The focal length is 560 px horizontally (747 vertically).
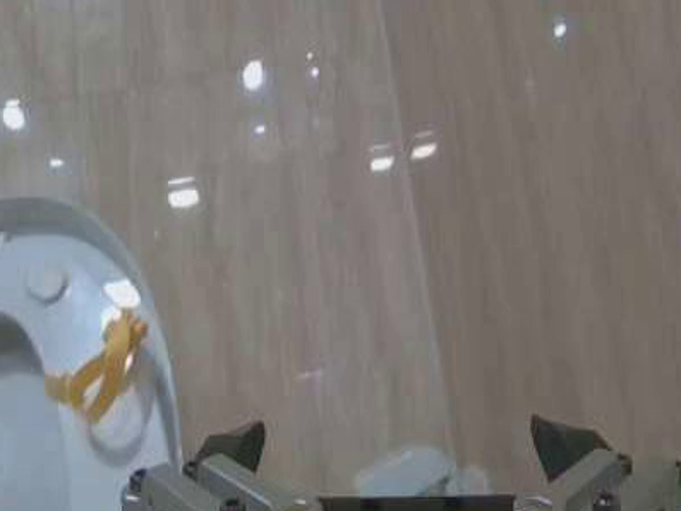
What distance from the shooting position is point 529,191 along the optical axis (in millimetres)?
394

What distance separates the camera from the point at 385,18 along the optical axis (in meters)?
0.887

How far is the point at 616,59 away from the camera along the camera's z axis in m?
0.267

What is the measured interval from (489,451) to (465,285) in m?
0.133

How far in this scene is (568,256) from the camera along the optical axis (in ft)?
1.116

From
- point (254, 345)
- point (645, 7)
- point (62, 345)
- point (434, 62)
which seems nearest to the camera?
point (645, 7)

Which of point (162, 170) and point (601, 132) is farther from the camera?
point (162, 170)

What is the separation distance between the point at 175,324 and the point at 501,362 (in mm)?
477

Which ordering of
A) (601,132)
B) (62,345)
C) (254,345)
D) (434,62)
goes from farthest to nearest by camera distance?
(254,345)
(434,62)
(62,345)
(601,132)

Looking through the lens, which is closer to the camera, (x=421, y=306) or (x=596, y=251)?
(x=596, y=251)

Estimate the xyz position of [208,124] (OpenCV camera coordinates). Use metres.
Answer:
(-0.195, -0.147, 0.852)

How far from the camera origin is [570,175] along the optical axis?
33.0 centimetres

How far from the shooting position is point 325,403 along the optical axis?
0.781 meters

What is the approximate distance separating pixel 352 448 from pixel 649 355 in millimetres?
545

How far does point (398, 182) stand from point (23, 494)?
0.554 m

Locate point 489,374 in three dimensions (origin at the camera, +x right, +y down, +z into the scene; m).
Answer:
(0.148, 0.088, 0.541)

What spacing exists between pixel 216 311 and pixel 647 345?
0.625m

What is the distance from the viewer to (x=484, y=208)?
0.505m

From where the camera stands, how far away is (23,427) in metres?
0.515

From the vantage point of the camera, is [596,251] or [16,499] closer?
[596,251]

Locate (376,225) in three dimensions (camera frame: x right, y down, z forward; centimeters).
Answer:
(5.5, -3.4, 82.8)

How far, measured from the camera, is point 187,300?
2.633ft

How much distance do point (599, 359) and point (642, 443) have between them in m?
0.044
